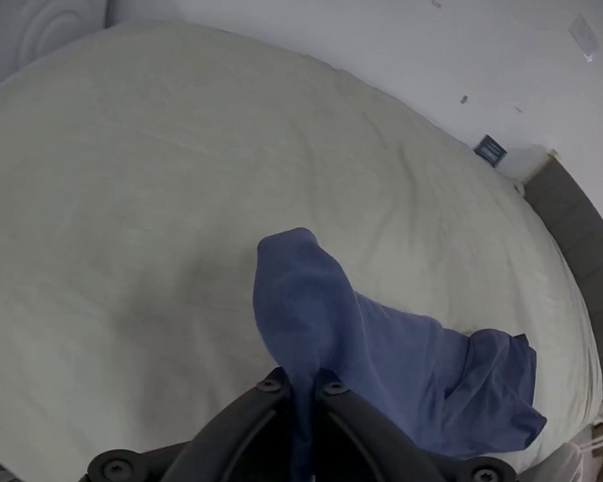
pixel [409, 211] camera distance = 0.364 metres.
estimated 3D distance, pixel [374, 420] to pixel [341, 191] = 0.290 metres.
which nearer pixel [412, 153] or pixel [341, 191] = Pixel [341, 191].
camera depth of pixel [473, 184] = 0.618 metres.
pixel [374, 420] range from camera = 0.062 metres.
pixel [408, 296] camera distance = 0.266 metres.
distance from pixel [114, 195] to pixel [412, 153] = 0.561 metres.
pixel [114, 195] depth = 0.202 metres.
